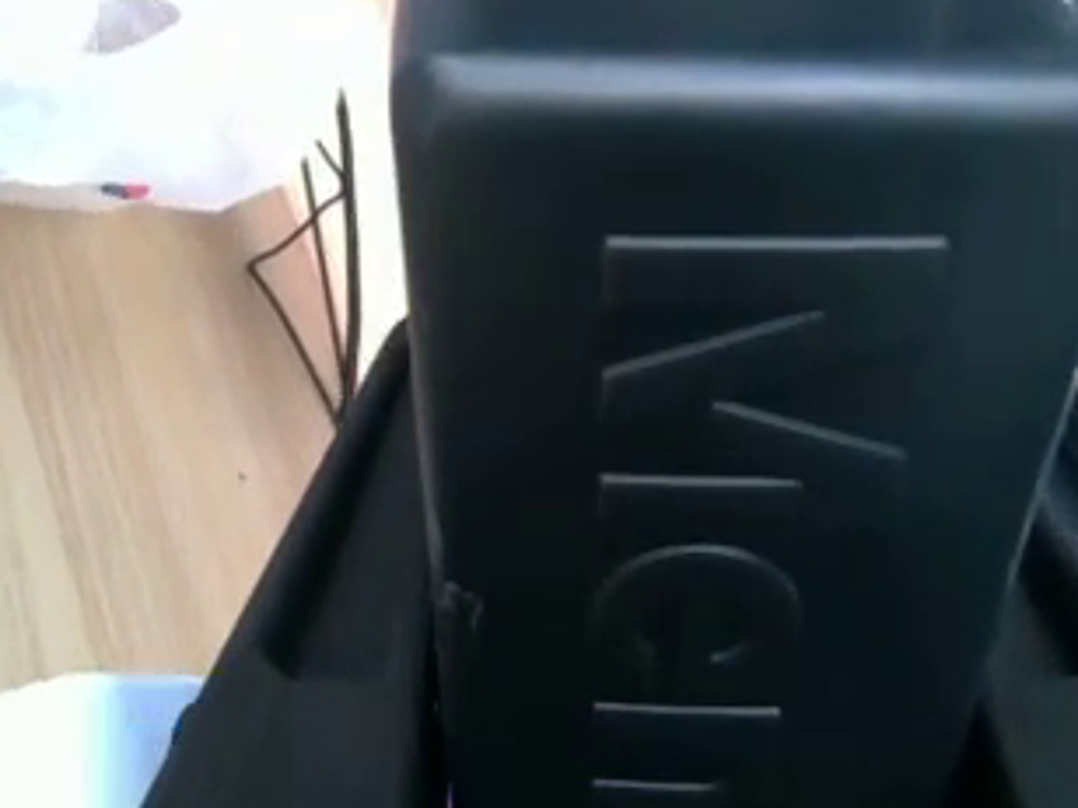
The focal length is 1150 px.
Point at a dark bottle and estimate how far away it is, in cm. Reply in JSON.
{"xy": [771, 103], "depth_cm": 5.1}
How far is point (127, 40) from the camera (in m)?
0.26
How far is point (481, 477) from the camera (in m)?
0.06
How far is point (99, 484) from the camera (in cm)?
26.8
